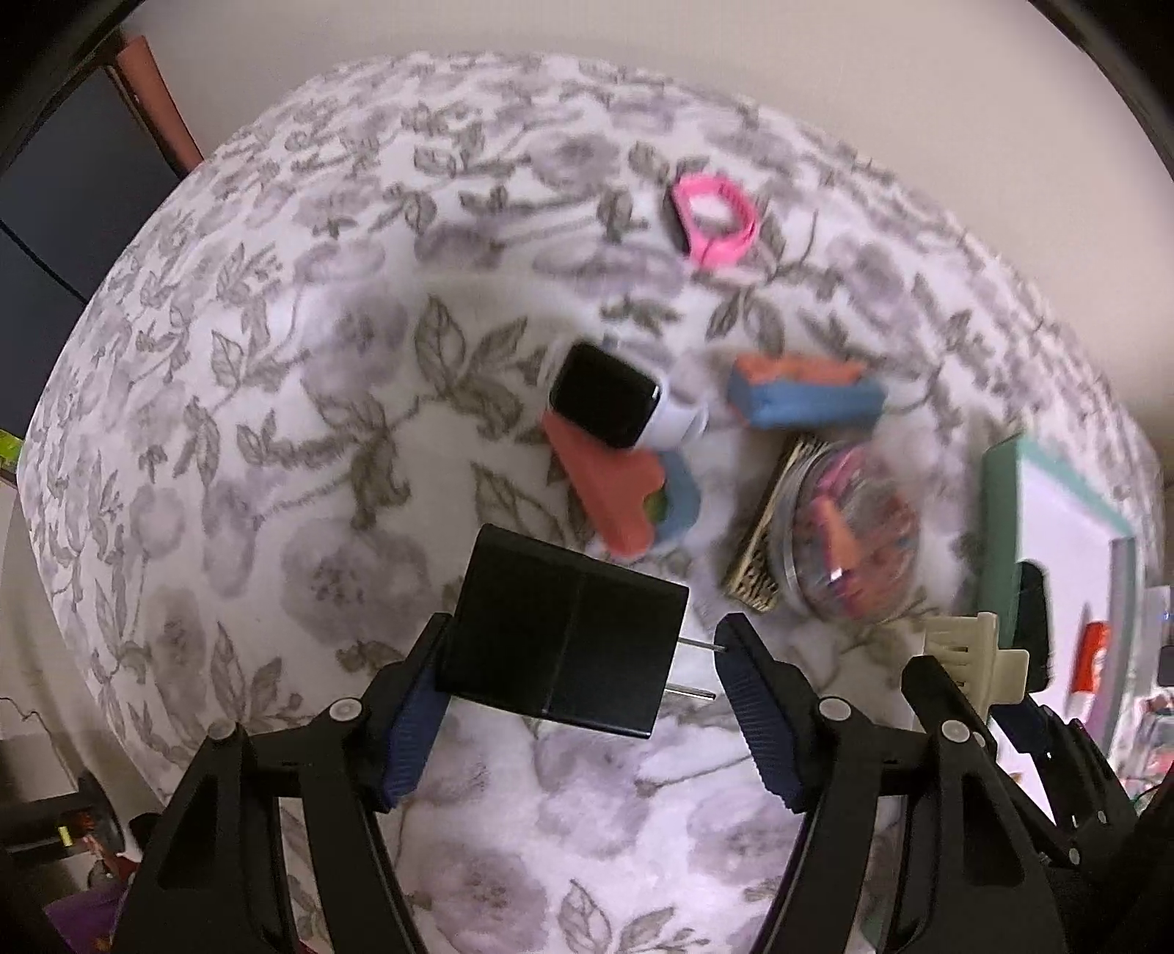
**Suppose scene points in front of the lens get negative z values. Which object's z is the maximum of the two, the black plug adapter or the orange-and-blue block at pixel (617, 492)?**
the black plug adapter

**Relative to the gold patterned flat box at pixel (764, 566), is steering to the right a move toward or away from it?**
toward

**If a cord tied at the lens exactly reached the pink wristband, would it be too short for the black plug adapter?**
no

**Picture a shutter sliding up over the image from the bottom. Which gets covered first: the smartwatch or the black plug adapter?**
the black plug adapter

